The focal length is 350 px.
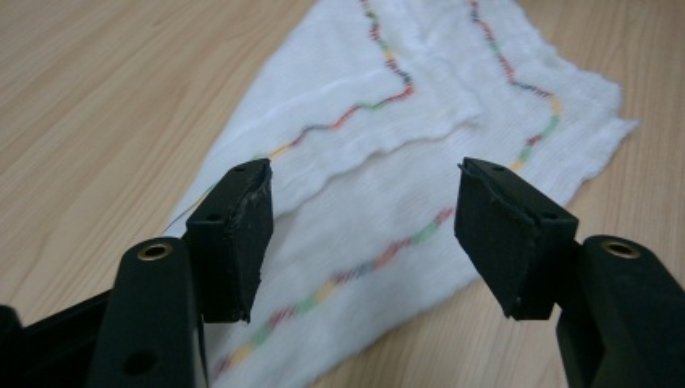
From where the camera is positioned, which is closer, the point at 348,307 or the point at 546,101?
the point at 348,307

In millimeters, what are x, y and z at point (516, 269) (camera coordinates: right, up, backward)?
(39, -17, -78)

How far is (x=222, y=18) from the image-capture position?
251 millimetres

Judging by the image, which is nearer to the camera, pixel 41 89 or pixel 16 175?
pixel 16 175

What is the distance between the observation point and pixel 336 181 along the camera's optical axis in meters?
0.17

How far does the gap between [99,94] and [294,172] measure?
0.14m

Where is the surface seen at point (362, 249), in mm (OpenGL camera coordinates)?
(9, -25, -158)

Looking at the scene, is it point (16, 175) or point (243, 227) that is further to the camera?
point (16, 175)

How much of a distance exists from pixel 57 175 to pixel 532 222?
0.751ft

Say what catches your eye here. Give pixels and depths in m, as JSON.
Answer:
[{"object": "cloth", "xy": [388, 146], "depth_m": 0.178}]

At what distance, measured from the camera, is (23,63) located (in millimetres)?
241

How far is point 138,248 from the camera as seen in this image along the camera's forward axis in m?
0.07

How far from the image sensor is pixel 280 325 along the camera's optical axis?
144 mm

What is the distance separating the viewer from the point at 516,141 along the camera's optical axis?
182 mm

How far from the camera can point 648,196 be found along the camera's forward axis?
0.533 feet

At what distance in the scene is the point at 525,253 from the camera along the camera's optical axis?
74 millimetres

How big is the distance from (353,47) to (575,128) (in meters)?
0.13

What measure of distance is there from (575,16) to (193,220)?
0.889 ft
